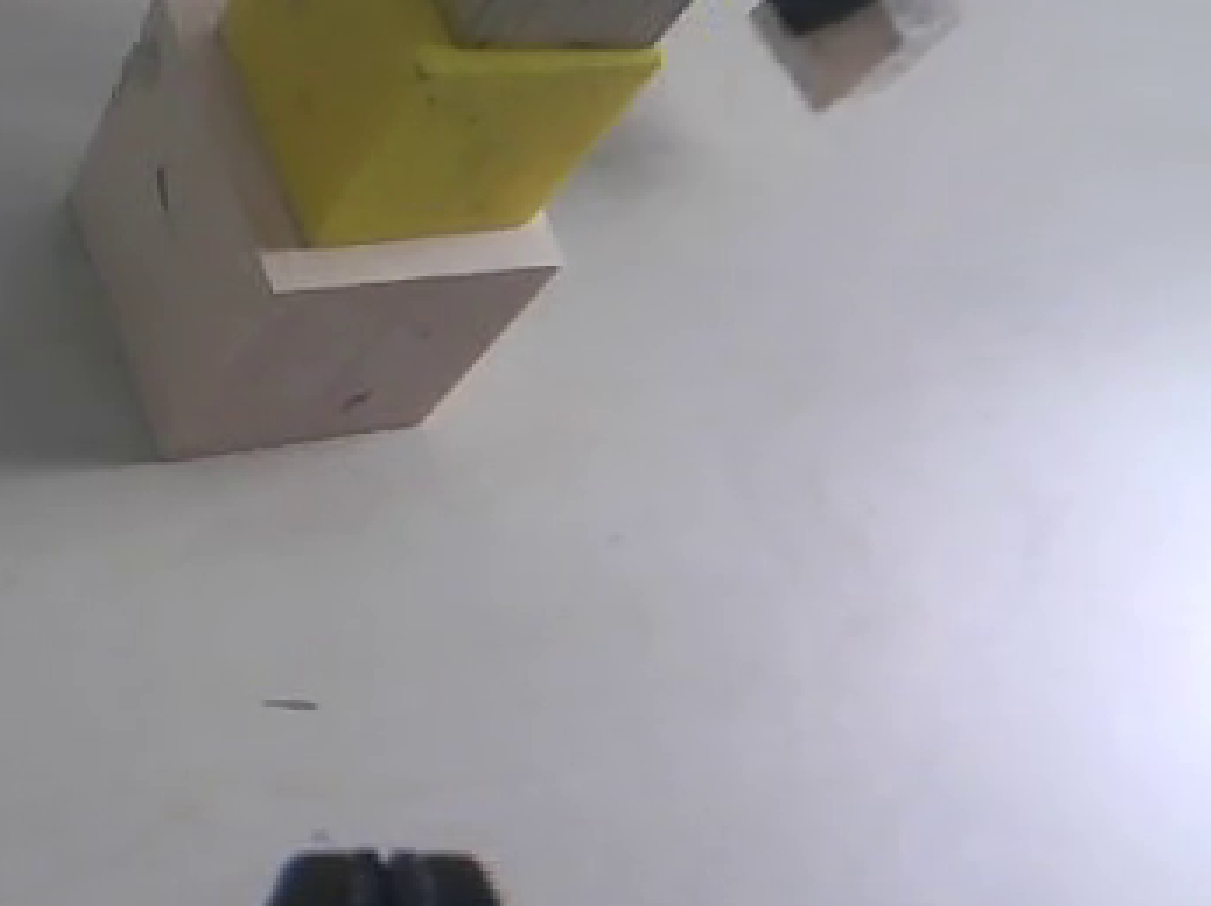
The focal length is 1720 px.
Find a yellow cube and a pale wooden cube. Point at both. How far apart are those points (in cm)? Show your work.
Yellow cube: pixel (407, 131), depth ≈ 34.5 cm
Pale wooden cube: pixel (260, 337), depth ≈ 38.2 cm
Difference in the image plane ≈ 4.9 cm
Depth difference = 38.2 - 34.5 = 3.7 cm
Total distance = sqrt(difference in the image plane^2 + depth difference^2) = sqrt(4.9^2 + 3.7^2) = 6.1 cm
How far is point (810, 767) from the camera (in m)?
0.468
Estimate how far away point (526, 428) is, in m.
0.482
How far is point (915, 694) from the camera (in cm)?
49.7
